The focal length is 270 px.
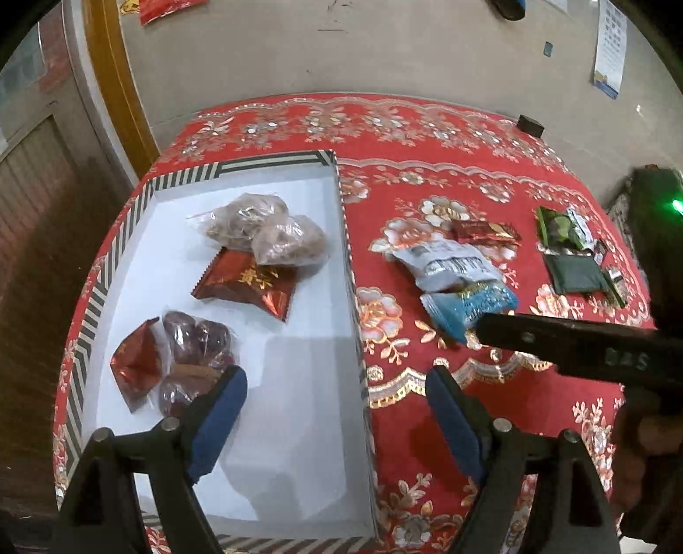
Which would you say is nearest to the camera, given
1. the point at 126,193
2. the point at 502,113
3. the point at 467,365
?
the point at 467,365

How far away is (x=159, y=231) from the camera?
241mm

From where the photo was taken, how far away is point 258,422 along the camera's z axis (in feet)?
0.49

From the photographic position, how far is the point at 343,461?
0.14 meters

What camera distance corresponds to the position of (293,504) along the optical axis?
0.389ft

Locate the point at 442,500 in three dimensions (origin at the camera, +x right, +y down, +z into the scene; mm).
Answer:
(68, 144, 121)

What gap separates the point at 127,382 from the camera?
126 mm

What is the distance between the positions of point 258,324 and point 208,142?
1.139 ft

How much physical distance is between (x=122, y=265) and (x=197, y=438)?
0.759 feet

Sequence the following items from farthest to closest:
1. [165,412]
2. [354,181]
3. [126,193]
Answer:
[126,193] > [354,181] > [165,412]

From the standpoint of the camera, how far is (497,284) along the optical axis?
0.19 m

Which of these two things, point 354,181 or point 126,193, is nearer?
point 354,181

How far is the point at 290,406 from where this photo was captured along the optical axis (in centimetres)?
15.6

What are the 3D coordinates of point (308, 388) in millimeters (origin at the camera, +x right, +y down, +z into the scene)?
(-21, 73, 164)

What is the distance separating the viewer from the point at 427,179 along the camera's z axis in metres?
0.30

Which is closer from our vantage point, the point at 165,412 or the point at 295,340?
the point at 165,412

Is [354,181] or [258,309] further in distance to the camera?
[354,181]

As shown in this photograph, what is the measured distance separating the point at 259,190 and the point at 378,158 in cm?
15.7

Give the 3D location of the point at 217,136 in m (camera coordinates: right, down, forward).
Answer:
(-0.202, -0.237, 0.369)

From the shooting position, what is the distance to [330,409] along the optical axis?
6.15 inches

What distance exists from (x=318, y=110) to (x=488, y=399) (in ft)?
1.63

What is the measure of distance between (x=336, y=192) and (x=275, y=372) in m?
0.18

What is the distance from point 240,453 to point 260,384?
5.0 centimetres
